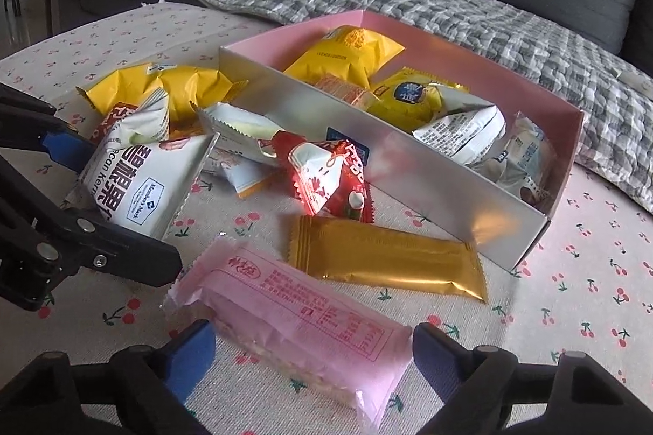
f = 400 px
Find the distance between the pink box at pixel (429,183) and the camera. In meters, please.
0.218 meters

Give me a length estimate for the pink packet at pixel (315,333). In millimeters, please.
92 millimeters

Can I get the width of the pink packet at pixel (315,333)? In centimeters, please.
3.5 centimeters

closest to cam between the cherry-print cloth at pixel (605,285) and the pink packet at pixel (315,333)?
the pink packet

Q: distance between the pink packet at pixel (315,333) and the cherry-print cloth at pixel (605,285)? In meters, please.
0.207 meters

